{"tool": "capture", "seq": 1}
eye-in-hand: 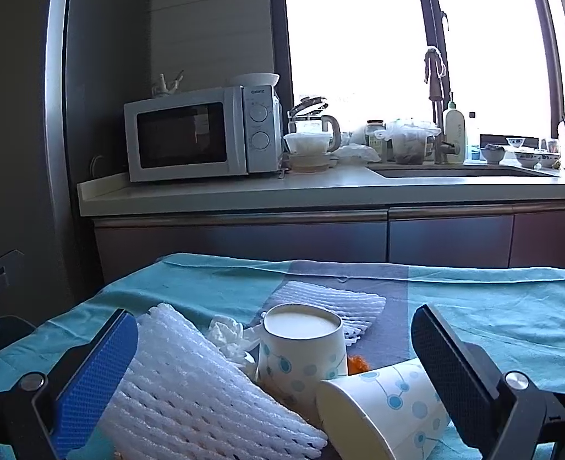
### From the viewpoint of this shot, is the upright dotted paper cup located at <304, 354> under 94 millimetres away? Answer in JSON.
{"result": false}

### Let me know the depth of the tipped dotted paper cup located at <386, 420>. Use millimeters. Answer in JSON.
{"result_mm": 156}

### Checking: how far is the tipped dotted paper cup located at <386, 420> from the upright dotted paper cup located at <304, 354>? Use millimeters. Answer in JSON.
{"result_mm": 65}

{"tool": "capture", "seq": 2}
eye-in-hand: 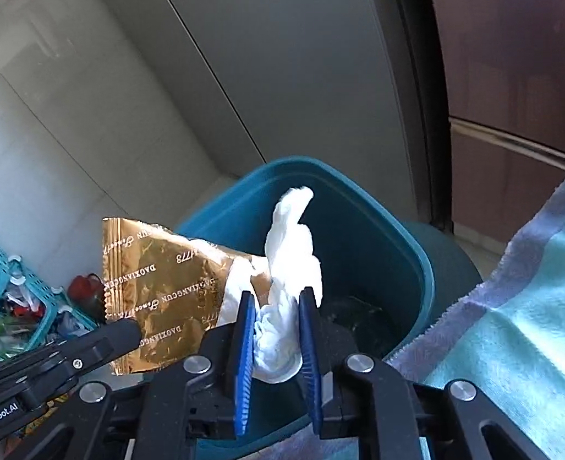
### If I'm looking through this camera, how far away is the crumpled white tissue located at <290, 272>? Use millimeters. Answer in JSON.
{"result_mm": 138}

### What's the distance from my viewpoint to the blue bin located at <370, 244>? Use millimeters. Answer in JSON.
{"result_mm": 240}

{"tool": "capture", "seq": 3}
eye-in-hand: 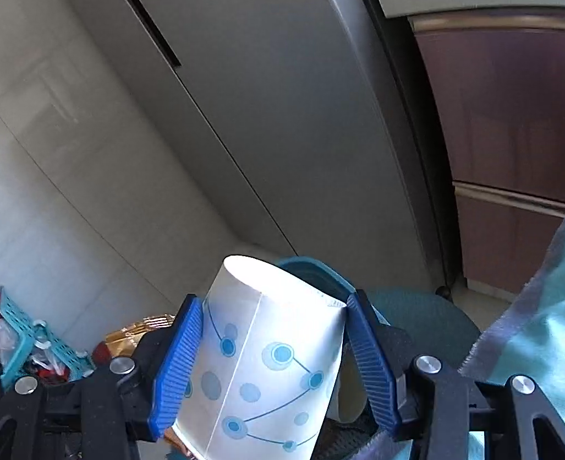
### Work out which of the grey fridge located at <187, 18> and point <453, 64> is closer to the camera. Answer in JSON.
{"result": "point <453, 64>"}

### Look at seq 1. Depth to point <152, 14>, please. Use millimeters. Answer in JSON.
{"result_mm": 1130}

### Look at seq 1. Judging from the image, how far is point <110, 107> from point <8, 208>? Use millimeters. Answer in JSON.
{"result_mm": 449}

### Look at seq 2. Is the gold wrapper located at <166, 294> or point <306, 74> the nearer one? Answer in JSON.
{"result": "gold wrapper located at <166, 294>"}

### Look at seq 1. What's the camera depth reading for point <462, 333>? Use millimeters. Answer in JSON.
{"result_mm": 305}

